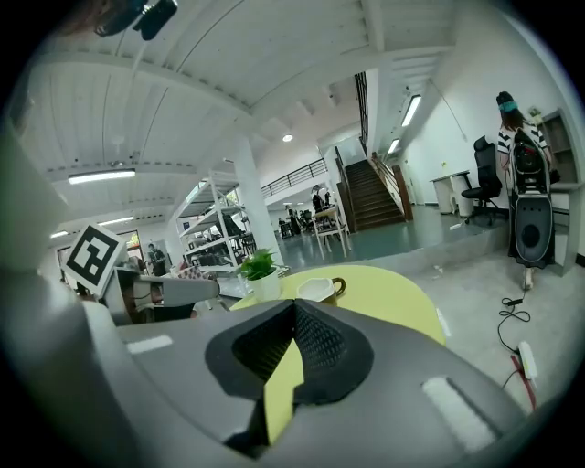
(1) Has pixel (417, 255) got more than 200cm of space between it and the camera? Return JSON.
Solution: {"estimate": false}
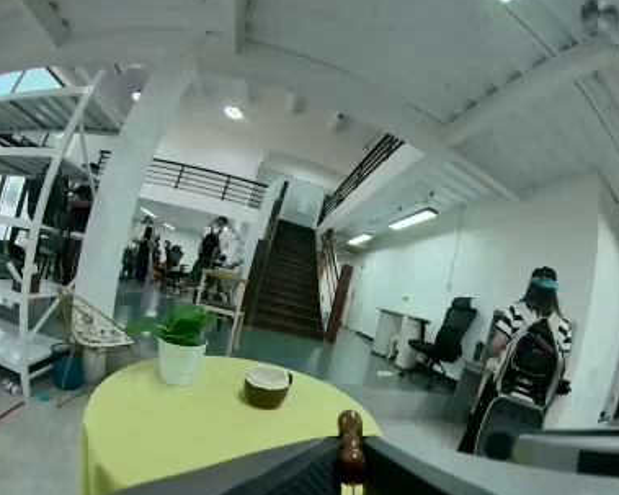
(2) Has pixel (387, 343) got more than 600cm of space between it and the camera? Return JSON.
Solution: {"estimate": false}
